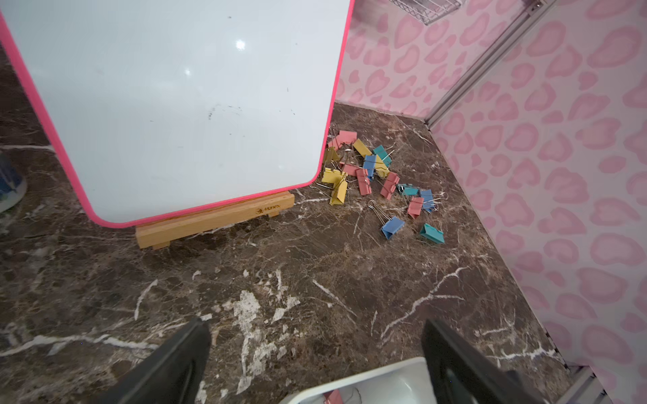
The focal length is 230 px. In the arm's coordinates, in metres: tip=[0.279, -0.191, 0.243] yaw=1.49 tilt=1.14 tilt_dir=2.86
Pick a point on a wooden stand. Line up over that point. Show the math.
Wooden stand: pixel (153, 234)
Going straight down, the gripper lands at: (239, 359)
Offset right in the picture ≈ -0.116 m
Offset up in the picture ≈ 0.099 m
Picture right, in the arm's axes = (cos(yaw), sin(yaw)) = (cos(1.49), sin(1.49)) = (0.081, 0.997)
Picture up, in the arm's axes = (-sin(yaw), cos(yaw)) = (-0.997, 0.081)
Move = offset right × picture right + offset up × picture up = -0.116 × (0.081, 0.997) + 0.099 × (-0.997, 0.081) = (-0.108, -0.108) m
Target = tip + move = (0.279, -0.191) + (-0.108, -0.108) = (0.171, -0.299) m
Length of the move = √((-0.108)² + (-0.108)²) = 0.153 m
Lined up before the move (within 0.02 m)? 0.153 ≥ 0.02, so no
